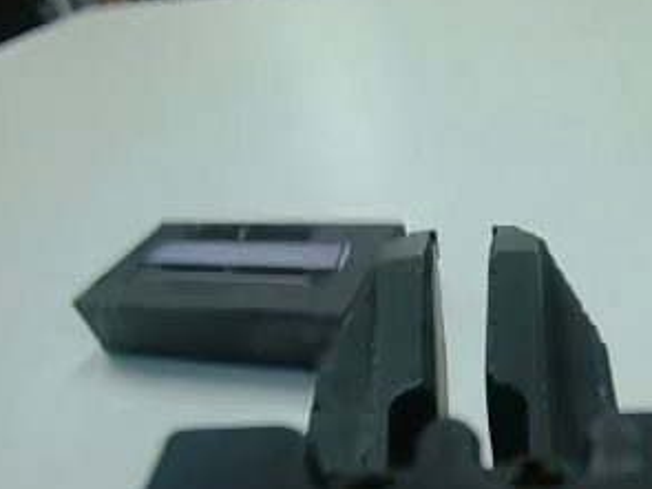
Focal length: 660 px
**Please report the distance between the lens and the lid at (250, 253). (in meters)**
Approx. 0.255m

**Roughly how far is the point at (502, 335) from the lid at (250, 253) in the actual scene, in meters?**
Approx. 0.178m

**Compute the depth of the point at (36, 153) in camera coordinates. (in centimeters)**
Approx. 51.0cm

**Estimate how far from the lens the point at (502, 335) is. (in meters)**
Approx. 0.084m

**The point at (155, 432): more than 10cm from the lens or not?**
Yes

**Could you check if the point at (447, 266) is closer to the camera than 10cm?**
No

